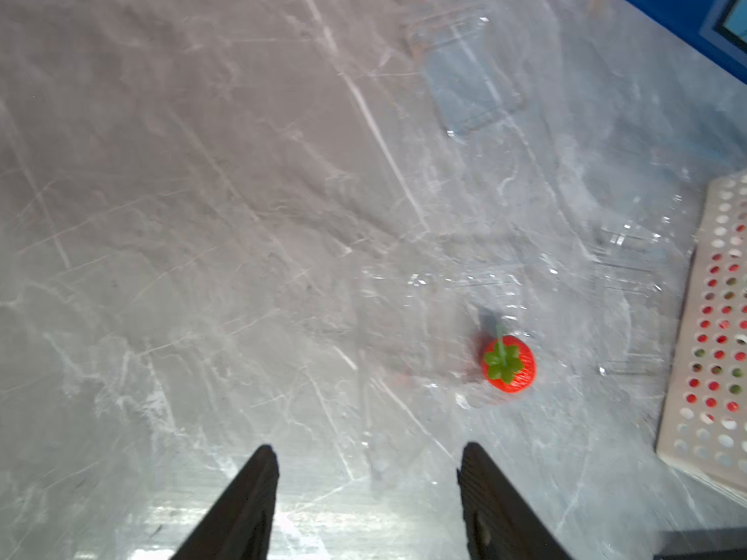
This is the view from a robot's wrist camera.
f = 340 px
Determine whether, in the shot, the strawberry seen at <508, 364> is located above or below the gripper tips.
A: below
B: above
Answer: B: above
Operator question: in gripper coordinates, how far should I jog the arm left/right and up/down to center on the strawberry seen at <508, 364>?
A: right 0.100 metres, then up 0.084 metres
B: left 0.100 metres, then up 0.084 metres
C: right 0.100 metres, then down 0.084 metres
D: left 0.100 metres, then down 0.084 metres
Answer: C: right 0.100 metres, then down 0.084 metres
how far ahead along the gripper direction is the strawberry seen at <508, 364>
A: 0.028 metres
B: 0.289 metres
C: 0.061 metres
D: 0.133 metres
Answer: D: 0.133 metres
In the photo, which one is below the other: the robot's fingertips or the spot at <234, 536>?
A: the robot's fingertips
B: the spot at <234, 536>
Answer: B: the spot at <234, 536>
